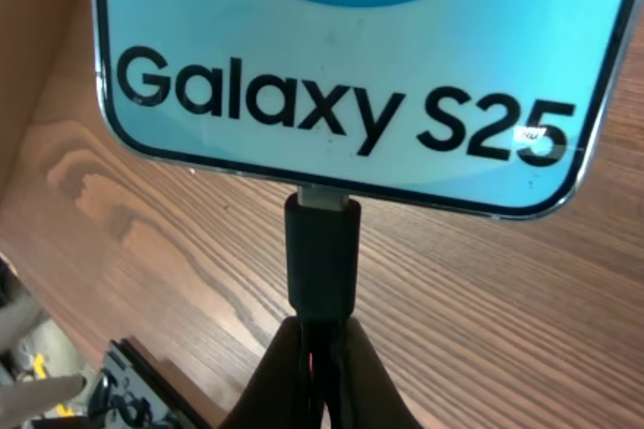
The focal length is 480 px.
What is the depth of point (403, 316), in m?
0.355
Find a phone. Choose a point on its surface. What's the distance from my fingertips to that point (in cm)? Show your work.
Where the fingertips would meet: at (320, 338), depth ~ 9.5 cm
Phone: at (363, 47), depth ~ 6.3 cm
Ahead = object depth - fingertip depth = 6.3 - 9.5 = -3.2 cm
Right of the fingertips ~ 0.6 cm
Down from the fingertips ~ -5.0 cm
Distance = sqrt(ahead**2 + right**2 + down**2) = sqrt((-3.2)**2 + 0.6**2 + (-5.0)**2) = 6.0 cm
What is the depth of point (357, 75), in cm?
6.4
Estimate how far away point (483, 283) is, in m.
0.329
